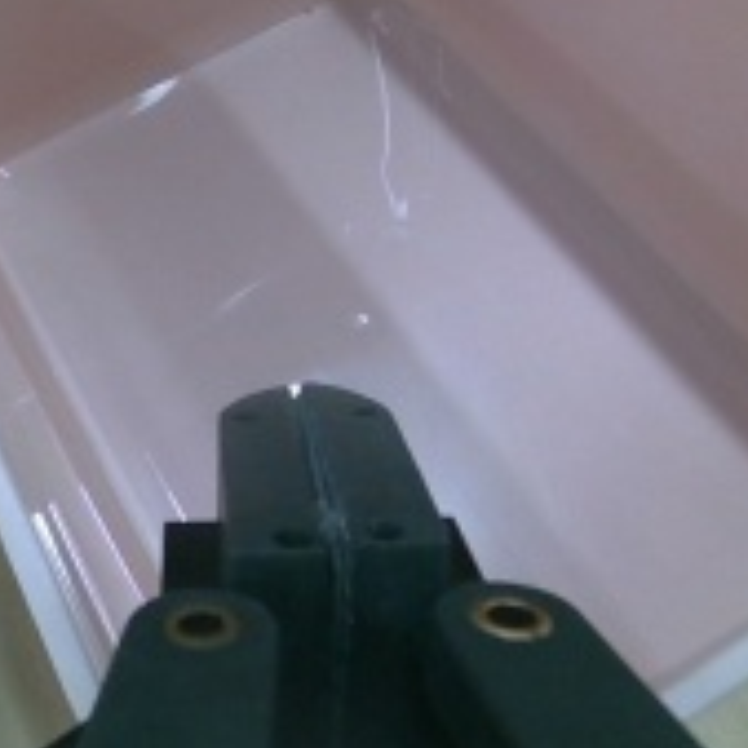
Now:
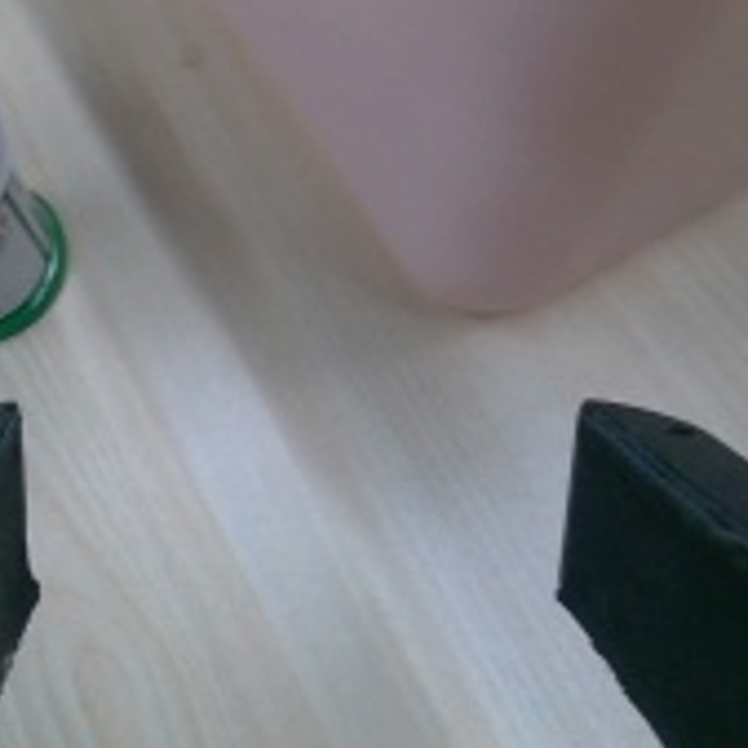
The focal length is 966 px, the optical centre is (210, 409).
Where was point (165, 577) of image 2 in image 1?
out of view
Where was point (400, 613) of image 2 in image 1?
out of view
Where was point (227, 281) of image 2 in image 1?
out of view
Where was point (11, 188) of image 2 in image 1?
out of view
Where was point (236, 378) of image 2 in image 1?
out of view
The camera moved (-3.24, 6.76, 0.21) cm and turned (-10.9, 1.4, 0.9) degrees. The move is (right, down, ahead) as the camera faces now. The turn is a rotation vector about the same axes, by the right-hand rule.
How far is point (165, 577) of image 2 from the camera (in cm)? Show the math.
In image 1: out of view, so can't triangulate
Depth by eye ≈ 19.3 cm
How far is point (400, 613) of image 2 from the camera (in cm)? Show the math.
In image 1: out of view, so can't triangulate
Depth by eye ≈ 18.5 cm
